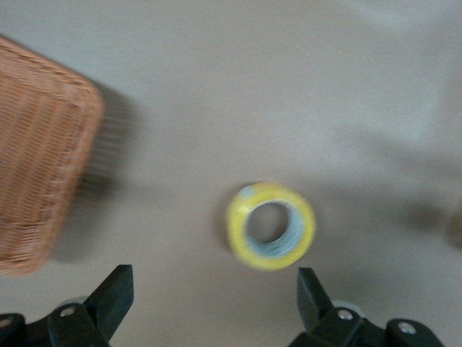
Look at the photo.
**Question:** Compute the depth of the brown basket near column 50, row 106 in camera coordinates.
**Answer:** roughly 34.9 cm

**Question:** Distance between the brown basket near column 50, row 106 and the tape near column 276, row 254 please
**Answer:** roughly 34.9 cm

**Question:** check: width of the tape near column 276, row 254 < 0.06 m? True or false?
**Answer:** false

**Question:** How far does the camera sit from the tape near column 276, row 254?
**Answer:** roughly 37.9 cm

